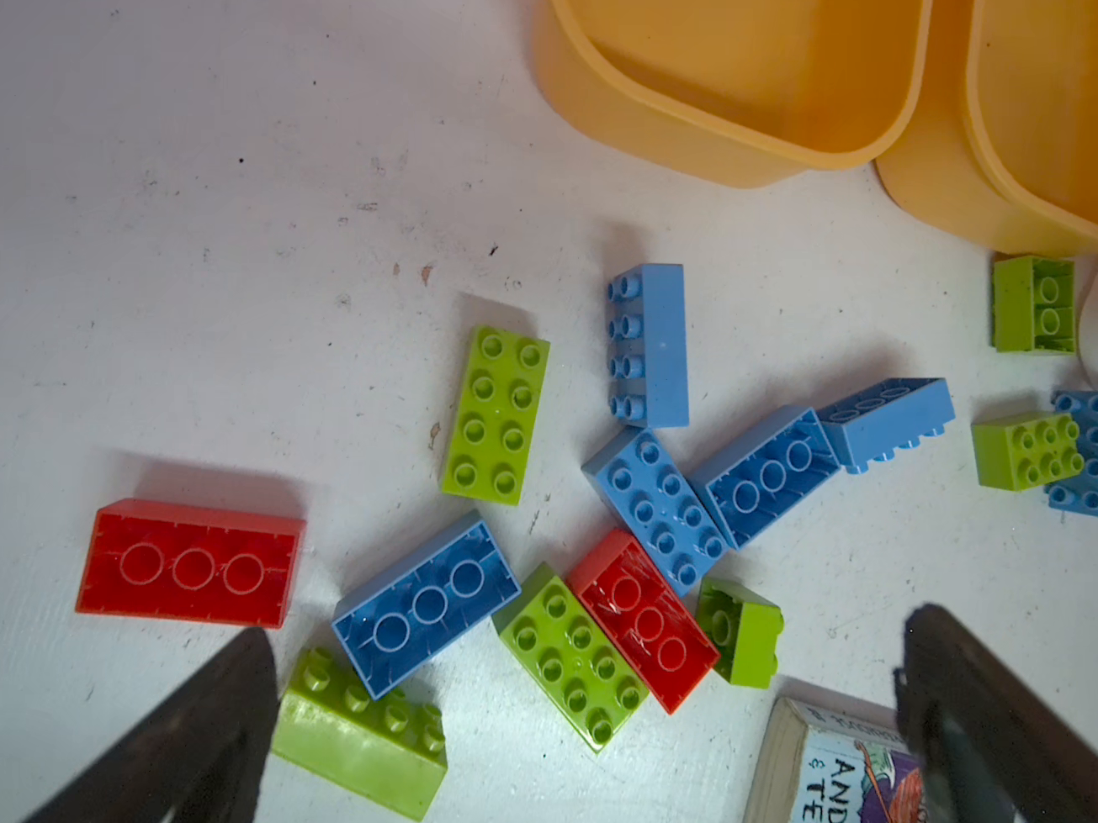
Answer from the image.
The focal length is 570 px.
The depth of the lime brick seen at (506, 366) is 0.23 metres.
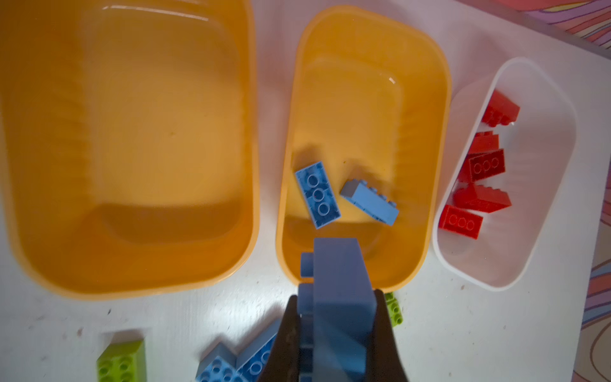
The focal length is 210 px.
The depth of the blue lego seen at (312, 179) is 0.24 metres.
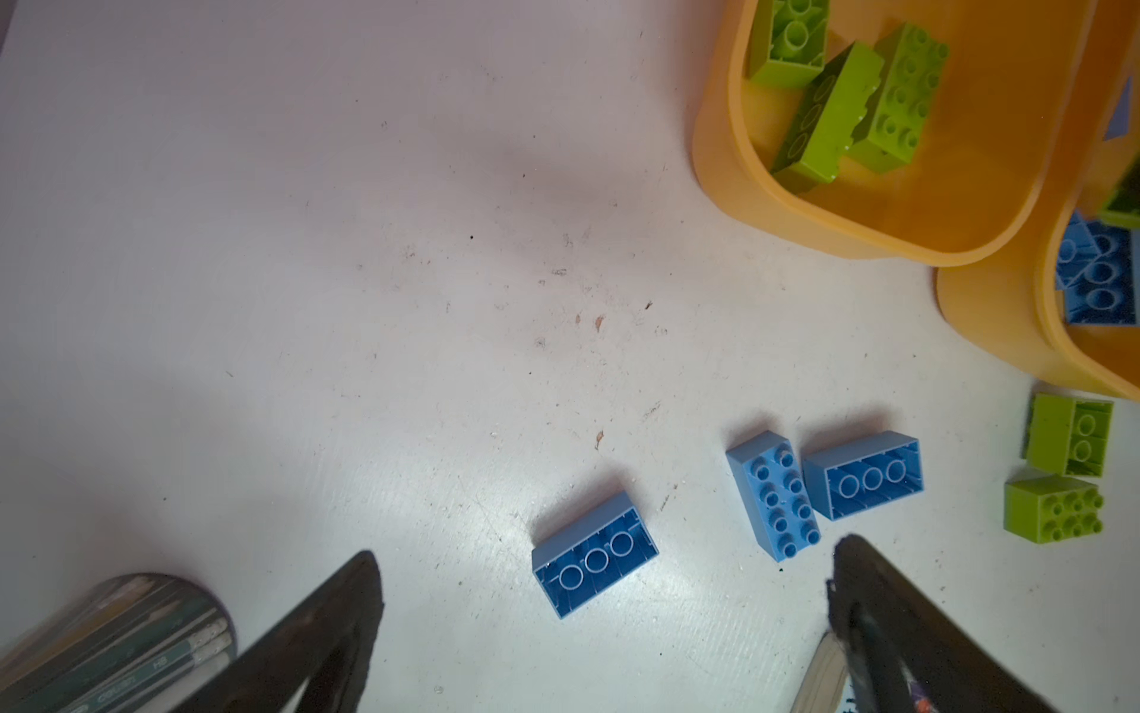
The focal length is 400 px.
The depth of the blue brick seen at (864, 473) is 0.24 metres.
